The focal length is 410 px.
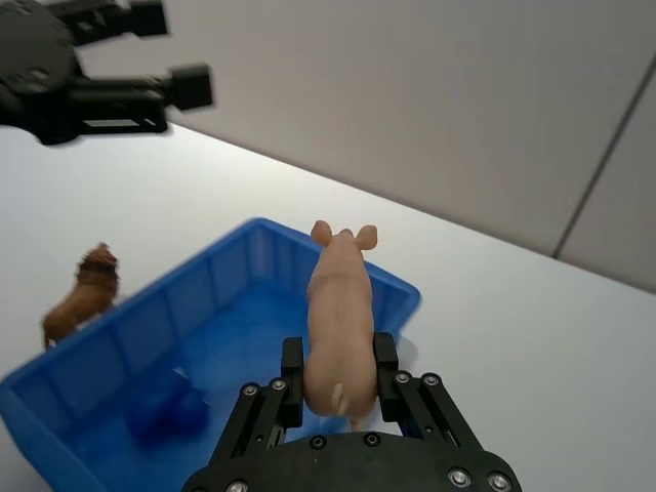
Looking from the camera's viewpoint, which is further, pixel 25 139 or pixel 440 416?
pixel 25 139

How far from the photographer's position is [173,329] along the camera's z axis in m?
0.339

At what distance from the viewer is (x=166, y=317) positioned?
327 mm

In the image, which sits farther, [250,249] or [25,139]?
[25,139]

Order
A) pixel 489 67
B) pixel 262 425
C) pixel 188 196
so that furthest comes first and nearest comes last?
pixel 188 196 > pixel 489 67 > pixel 262 425

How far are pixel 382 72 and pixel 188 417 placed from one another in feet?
1.402

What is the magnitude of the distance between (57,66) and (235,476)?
172 mm

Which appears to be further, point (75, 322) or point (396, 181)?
point (396, 181)

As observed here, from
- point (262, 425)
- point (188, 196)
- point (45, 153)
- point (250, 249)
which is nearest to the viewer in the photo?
point (262, 425)

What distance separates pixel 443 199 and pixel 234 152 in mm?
336

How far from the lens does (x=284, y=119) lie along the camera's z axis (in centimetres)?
60.6

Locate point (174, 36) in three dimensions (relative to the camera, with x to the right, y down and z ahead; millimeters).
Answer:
(-239, -331, 631)

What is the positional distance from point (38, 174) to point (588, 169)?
2.294 feet

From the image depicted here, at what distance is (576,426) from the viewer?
315mm

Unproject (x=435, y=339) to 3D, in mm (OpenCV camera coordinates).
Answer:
(102, 87, 377)

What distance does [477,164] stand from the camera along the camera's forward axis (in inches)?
19.11

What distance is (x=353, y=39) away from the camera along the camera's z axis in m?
0.490

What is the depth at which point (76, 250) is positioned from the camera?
0.455m

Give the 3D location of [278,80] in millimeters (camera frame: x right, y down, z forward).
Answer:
(-69, -238, 577)

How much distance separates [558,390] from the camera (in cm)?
34.0

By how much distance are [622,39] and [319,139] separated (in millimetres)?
363

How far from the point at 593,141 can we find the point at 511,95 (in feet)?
0.311

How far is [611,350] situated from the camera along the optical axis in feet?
1.236
